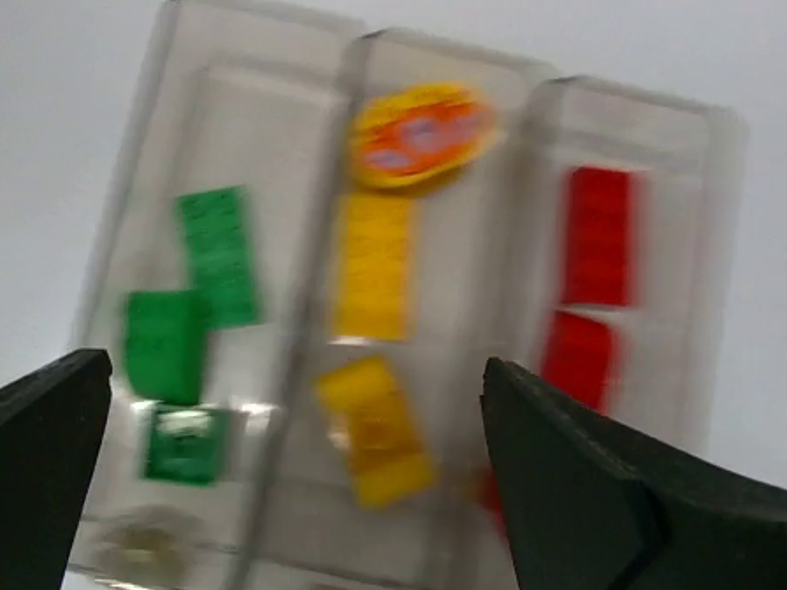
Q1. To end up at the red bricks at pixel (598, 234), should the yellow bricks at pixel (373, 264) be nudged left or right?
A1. Right

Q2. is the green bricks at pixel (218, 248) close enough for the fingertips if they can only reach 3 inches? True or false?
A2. False

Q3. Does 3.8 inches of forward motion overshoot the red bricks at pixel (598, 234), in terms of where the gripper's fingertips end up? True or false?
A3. False

